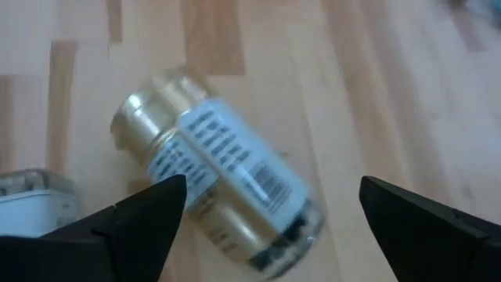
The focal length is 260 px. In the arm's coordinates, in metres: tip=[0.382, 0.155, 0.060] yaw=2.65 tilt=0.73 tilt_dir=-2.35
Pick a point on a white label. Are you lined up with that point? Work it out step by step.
White label: pixel (213, 179)
Going straight down, the gripper lands at: (267, 190)
Offset right in the picture ≈ -0.025 m
Offset up in the picture ≈ 0.004 m
Picture right, in the arm's axes = (cos(yaw), sin(yaw)) = (cos(2.65), sin(2.65)) = (-0.882, 0.472)
Picture up, in the arm's axes = (-sin(yaw), cos(yaw)) = (-0.472, -0.882)
Move = offset right × picture right + offset up × picture up = -0.025 × (-0.882, 0.472) + 0.004 × (-0.472, -0.882) = (0.020, -0.015) m
Target = tip + move = (0.382, 0.155) + (0.020, -0.015) = (0.402, 0.140) m
Distance to move = √(0.020² + (-0.015)²) = 0.025 m
Lined up (within 0.02 m)? 0.025 ≥ 0.02, so no
